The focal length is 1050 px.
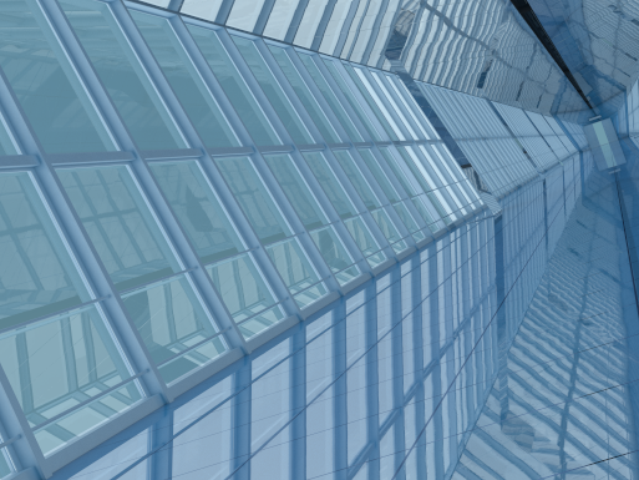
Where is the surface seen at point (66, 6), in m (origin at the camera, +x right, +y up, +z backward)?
(-9.10, 7.95, -37.87)

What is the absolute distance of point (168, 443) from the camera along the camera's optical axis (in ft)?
24.4

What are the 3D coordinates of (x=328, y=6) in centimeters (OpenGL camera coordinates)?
(10, 353, -1677)

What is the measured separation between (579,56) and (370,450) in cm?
3408

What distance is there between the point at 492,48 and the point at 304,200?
718 centimetres

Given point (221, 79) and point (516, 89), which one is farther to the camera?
point (516, 89)

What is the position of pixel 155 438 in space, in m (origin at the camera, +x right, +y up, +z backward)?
(-1.06, -1.20, -7.89)

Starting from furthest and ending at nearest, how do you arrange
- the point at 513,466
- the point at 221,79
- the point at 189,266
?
the point at 221,79 → the point at 189,266 → the point at 513,466

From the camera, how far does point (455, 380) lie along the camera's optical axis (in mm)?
6033

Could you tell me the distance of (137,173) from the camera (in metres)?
11.8

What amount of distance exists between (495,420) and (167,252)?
27994 mm

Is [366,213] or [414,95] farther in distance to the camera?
[414,95]

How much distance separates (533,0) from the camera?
1937cm

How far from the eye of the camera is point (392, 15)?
61.3 feet

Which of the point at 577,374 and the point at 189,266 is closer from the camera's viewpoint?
the point at 577,374

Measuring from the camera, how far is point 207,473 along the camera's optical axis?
234 inches

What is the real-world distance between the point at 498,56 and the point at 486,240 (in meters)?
14.3

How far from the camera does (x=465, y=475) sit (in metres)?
4.14

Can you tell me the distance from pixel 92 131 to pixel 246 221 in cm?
2283

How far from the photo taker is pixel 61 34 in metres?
11.9

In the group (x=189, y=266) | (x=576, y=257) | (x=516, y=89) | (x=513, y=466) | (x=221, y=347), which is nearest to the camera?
(x=513, y=466)

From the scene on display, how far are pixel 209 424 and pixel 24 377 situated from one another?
3173 centimetres

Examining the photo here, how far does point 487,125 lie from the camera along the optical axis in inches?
1735
